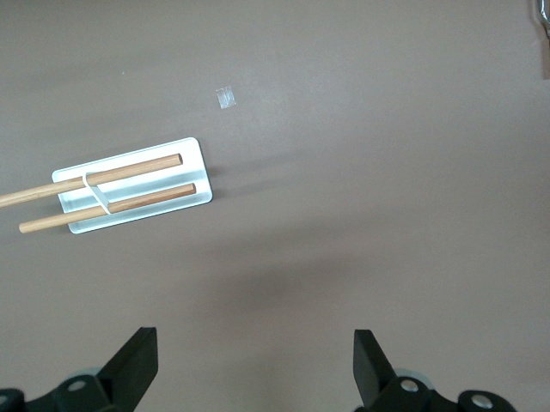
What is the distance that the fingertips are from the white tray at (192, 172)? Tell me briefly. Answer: Estimated at 406 mm.
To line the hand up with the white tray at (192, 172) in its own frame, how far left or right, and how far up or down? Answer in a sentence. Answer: Shift 127 mm left and 90 mm up.
